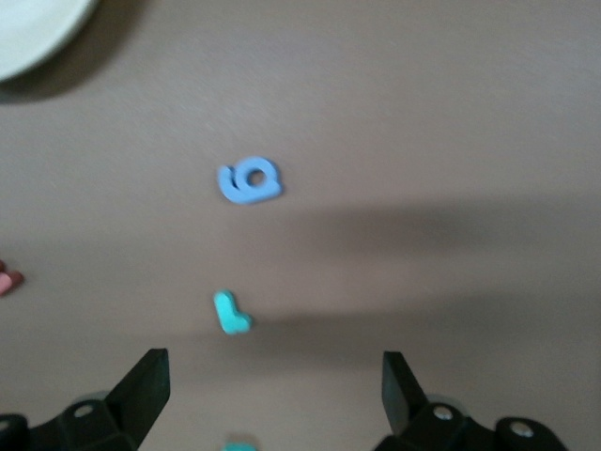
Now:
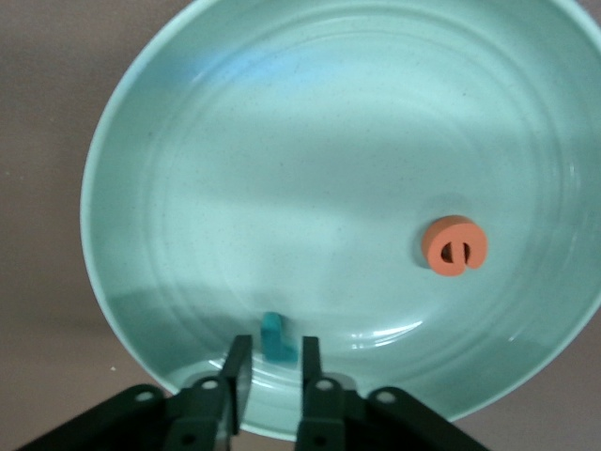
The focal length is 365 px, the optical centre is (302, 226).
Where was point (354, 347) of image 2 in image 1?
out of view
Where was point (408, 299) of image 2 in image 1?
out of view
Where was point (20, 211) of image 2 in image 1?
[580, 402]
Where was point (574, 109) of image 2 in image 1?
out of view
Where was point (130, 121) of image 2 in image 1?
out of view
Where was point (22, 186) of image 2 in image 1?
[585, 385]
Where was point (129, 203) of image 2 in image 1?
out of view
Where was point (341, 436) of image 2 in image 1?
on the gripper
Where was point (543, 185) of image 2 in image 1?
out of view
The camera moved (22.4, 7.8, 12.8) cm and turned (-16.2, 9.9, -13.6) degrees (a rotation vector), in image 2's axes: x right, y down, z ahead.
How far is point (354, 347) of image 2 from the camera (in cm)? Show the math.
Same point in image 1: out of view, so can't triangulate
Depth ~ 18.0 cm
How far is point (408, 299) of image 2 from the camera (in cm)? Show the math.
Same point in image 1: out of view, so can't triangulate
Depth ~ 16.8 cm
